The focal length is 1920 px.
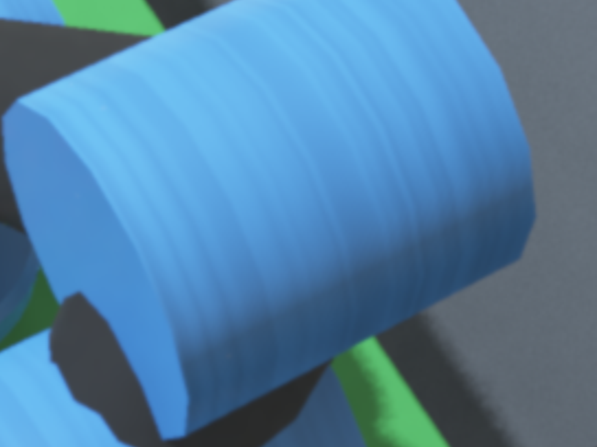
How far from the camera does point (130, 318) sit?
0.299 meters

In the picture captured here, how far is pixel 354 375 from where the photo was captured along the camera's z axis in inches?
25.56

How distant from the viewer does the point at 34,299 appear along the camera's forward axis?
634mm

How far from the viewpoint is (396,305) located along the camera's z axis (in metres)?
0.309

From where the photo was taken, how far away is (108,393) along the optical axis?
0.315 m

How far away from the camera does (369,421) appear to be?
0.645m

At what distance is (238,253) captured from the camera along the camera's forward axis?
0.286 metres

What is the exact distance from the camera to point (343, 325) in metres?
0.303

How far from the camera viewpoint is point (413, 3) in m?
0.305
